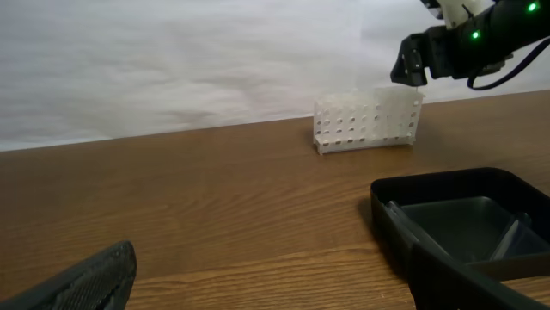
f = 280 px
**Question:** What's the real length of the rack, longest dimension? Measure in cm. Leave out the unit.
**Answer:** 18.6

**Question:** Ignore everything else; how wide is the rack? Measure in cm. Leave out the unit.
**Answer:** 9.9

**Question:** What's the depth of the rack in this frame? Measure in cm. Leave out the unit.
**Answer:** 47.8

